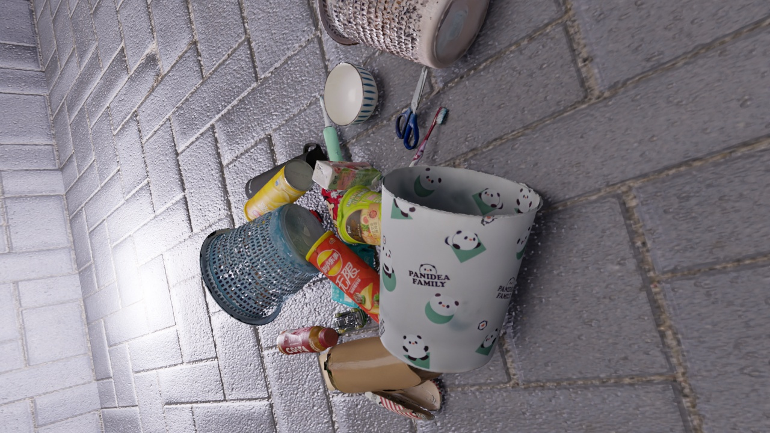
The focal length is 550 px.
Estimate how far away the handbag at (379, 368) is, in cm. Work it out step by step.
Edges: (325, 383), (439, 374)
True size ≈ 19.8 cm
Apparent size = √((439 - 325)² + (383 - 374)²) = 114 px
Distance = focal length · true size / apparent size = 550 · 19.8 / 114 = 95.5 cm
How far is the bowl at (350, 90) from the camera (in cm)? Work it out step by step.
Edges: (345, 62), (345, 125)
True size ≈ 12.0 cm
Apparent size = 125 - 62 = 63 px
Distance = focal length · true size / apparent size = 550 · 12.0 / 63 = 104.8 cm
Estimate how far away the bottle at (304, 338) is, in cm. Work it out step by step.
Edges: (277, 342), (338, 337)
True size ≈ 13.7 cm
Apparent size = √((338 - 277)² + (342 - 337)²) = 61 px
Distance = focal length · true size / apparent size = 550 · 13.7 / 61 = 123.5 cm
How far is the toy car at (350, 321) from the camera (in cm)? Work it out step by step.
Edges: (334, 324), (366, 314)
True size ≈ 6.8 cm
Apparent size = √((366 - 334)² + (324 - 314)²) = 34 px
Distance = focal length · true size / apparent size = 550 · 6.8 / 34 = 110.0 cm
